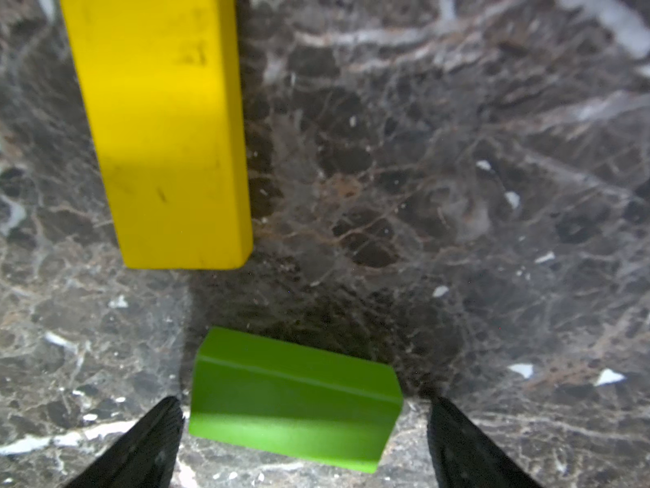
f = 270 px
Operator: How much should the hand move in the plane perpendicular to the gripper's axis to point right at the long yellow block located at (x=165, y=136)? [centimeters]
Robot: left: 2.9 cm / up: 8.2 cm
Operator: Camera frame question: should the TCP go up or down to point at the short glossy green block located at (x=292, y=405)?
Robot: up
Operator: Let me know the depth of the long yellow block located at (x=165, y=136). [centimeters]
Robot: roughly 5.6 cm
